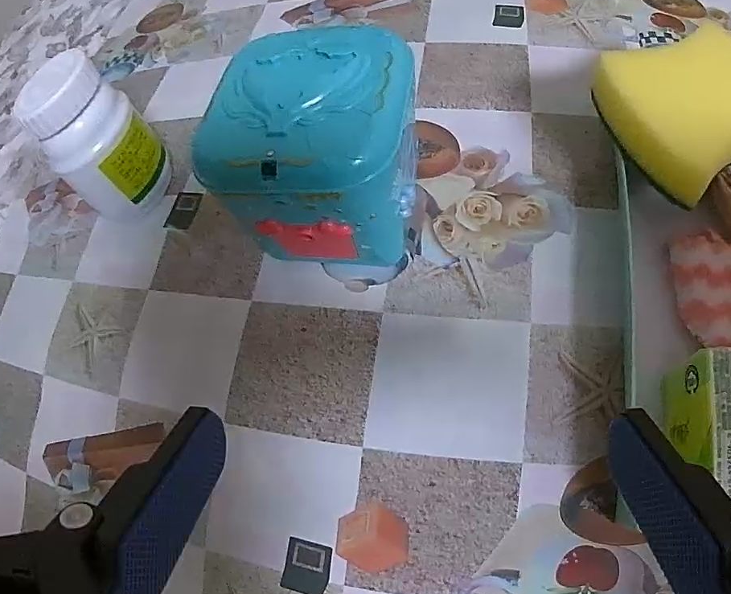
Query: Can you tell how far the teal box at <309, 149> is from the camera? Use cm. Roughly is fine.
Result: 16 centimetres from the camera.
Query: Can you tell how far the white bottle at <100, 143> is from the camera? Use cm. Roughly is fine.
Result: 22 centimetres from the camera.
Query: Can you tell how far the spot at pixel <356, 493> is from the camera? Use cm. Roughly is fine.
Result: 20 centimetres from the camera.
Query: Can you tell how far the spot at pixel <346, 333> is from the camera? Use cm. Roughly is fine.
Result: 22 centimetres from the camera.
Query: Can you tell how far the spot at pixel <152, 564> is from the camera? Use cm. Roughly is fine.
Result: 7 centimetres from the camera.
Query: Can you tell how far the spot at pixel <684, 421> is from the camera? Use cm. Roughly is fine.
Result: 15 centimetres from the camera.
